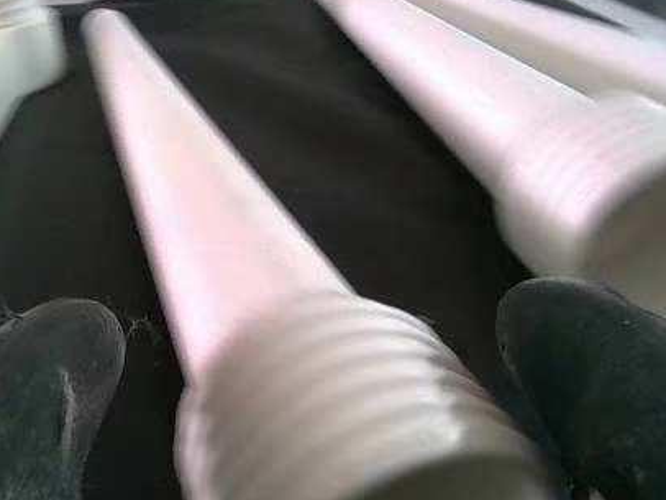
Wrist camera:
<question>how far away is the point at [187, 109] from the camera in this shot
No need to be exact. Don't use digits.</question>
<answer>Twenty-one centimetres.</answer>
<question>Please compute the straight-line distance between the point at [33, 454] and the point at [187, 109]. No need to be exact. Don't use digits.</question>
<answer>Sixteen centimetres.</answer>
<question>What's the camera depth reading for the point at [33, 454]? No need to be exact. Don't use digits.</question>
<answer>Six centimetres.</answer>
